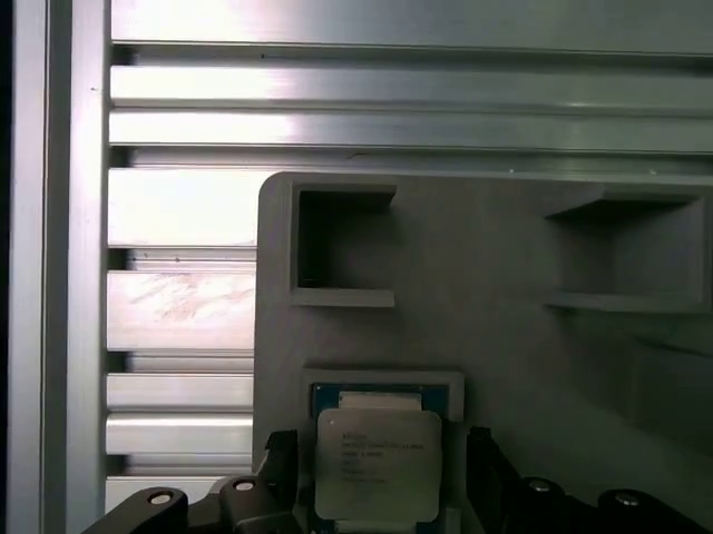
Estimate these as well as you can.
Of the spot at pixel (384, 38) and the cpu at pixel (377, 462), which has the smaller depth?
The cpu at pixel (377, 462) is the nearer one.
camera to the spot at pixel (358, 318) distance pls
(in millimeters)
It's about 166 mm away.
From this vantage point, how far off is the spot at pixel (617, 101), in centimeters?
Estimated at 17.6 cm.
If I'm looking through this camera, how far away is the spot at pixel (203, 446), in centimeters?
Roughly 17.0 cm from the viewpoint.
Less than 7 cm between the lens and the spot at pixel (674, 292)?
no
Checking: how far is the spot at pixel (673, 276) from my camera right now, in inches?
The camera is 5.4 in from the spot at pixel (673, 276).
